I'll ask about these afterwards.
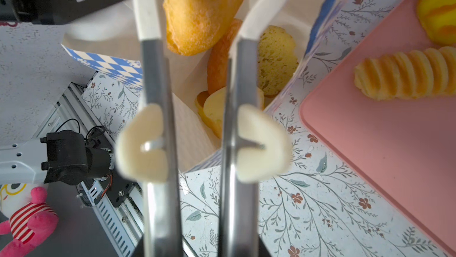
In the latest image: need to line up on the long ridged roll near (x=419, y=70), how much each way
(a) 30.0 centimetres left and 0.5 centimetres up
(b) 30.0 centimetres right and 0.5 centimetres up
b

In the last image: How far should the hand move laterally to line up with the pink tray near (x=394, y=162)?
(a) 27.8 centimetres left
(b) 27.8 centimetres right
b

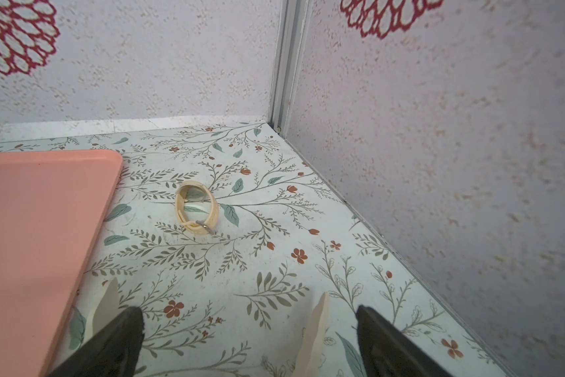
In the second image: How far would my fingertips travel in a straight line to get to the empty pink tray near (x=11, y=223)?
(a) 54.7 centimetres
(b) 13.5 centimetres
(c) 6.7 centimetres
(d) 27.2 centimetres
d

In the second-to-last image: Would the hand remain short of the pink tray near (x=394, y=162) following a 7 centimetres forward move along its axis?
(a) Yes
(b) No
a

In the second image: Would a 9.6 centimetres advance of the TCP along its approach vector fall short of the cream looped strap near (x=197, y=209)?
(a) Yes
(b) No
a

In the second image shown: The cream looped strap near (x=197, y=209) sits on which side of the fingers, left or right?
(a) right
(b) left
b

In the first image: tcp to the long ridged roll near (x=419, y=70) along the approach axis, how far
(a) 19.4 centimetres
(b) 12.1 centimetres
a

